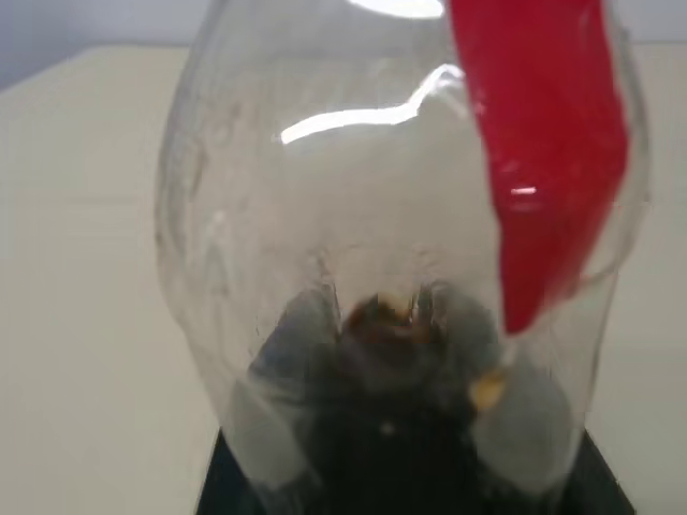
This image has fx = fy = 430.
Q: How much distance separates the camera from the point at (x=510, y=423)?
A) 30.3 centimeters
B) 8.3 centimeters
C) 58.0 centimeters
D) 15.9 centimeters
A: B
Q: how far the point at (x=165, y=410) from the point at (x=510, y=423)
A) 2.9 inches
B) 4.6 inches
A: B
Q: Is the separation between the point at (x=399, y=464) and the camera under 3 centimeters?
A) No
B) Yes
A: A
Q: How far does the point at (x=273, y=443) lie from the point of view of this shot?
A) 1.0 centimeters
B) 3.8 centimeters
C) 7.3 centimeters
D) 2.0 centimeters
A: C
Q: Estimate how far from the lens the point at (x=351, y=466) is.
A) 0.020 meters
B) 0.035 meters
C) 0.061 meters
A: C
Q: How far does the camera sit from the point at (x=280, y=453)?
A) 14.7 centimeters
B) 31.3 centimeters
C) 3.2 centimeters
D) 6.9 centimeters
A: D
